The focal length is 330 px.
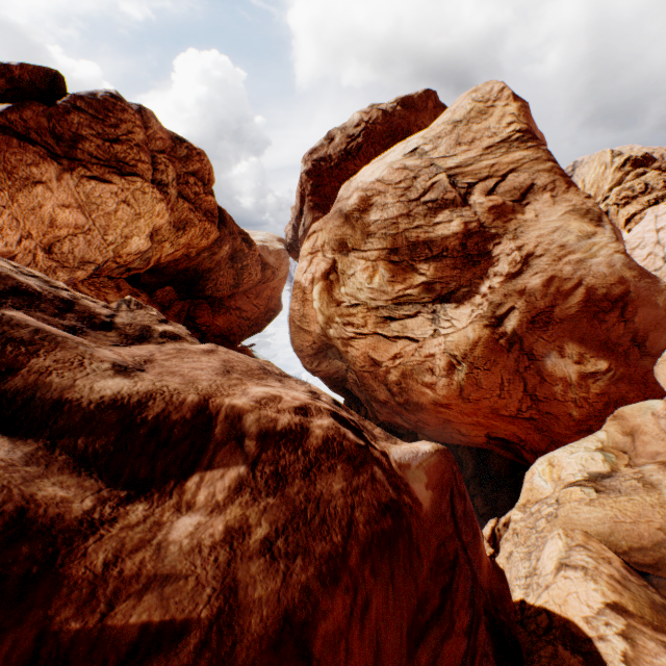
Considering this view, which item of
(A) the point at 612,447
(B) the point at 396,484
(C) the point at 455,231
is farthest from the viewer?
(C) the point at 455,231

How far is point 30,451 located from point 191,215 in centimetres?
3032

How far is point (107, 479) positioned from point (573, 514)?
14.9 metres

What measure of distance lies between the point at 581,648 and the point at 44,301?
13.7 meters

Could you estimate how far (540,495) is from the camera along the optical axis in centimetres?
1563

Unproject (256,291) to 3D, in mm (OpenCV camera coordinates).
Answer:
(-10314, -5543, 44906)

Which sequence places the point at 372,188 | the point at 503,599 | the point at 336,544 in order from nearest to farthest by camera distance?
the point at 336,544
the point at 503,599
the point at 372,188

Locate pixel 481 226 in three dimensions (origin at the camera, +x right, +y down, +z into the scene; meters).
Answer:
(9.77, -7.03, 21.94)

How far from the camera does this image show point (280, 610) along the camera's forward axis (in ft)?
12.0

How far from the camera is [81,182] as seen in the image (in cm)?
2288

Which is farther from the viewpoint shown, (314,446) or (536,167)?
(536,167)

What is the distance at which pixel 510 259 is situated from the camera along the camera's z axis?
20.7m

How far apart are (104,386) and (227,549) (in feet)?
9.57

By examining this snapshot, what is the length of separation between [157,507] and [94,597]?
1.01m

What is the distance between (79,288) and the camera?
27.5m

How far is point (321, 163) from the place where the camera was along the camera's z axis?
4588 cm

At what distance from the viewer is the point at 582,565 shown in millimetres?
8820

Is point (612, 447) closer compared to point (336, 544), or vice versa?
point (336, 544)

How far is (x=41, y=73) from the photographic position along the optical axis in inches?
958

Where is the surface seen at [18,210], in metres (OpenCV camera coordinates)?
(-19.91, -7.73, 21.06)

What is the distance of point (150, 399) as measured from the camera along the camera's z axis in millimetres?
4910

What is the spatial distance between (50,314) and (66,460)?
4221 millimetres

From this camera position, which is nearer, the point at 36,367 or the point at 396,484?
the point at 36,367
